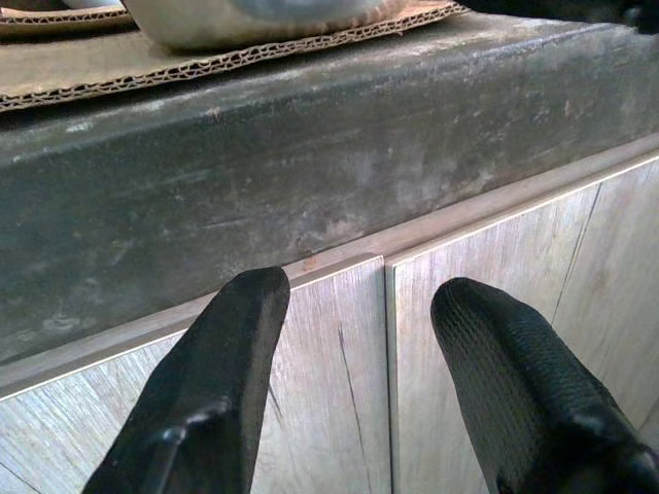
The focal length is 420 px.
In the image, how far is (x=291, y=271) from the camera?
0.194 m

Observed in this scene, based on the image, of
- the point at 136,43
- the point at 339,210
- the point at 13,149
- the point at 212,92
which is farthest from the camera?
the point at 136,43

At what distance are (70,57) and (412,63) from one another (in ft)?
0.530

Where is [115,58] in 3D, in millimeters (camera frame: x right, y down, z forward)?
(-97, -84, 186)

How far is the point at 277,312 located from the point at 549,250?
236 millimetres

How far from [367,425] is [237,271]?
0.181 meters

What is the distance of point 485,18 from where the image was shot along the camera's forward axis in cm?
20.8

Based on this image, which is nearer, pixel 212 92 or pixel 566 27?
pixel 212 92

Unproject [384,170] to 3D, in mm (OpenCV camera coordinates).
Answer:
(23, -33, 184)

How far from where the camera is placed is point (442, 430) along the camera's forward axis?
0.354 meters

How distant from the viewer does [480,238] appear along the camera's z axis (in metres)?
0.233

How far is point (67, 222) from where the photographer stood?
0.461 ft

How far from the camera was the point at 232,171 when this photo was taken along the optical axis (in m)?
0.155

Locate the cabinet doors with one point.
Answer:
(340, 412)

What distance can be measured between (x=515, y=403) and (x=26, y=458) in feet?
0.719

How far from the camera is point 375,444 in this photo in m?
0.322

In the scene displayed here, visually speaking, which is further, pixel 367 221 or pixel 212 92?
pixel 367 221

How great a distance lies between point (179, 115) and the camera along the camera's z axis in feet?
0.466
